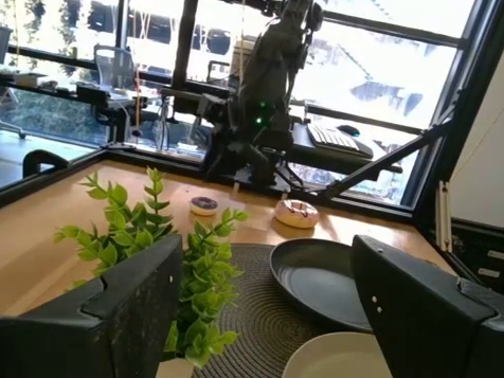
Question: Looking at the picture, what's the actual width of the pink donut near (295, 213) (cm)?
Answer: The pink donut near (295, 213): about 8.0 cm.

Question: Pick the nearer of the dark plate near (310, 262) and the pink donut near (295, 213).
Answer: The dark plate is nearer.

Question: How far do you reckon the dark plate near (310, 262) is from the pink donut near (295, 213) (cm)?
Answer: It's about 13.8 cm.

